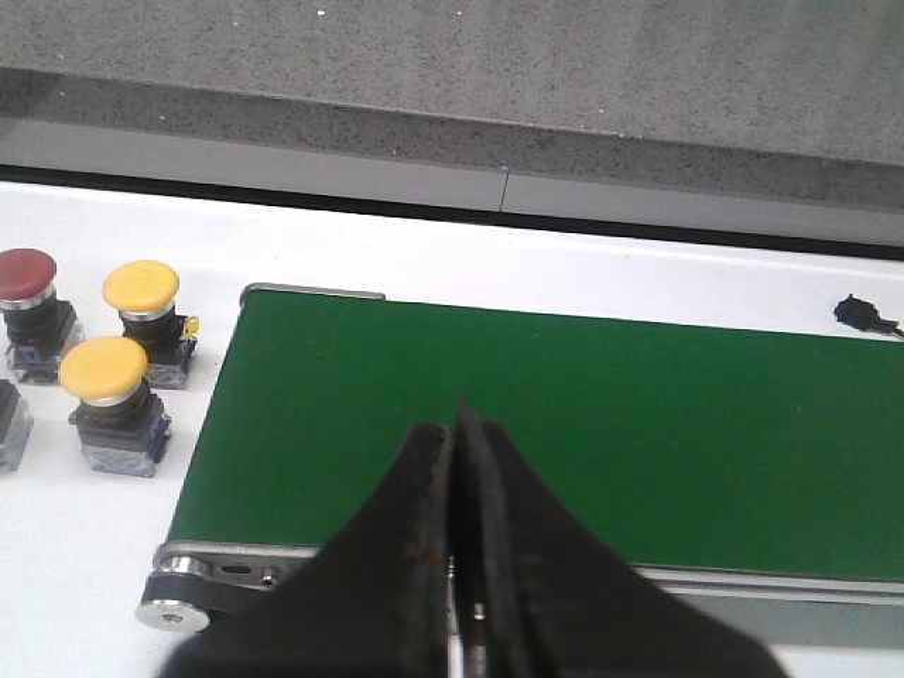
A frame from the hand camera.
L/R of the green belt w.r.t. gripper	right
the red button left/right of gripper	left
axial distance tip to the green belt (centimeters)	20.7
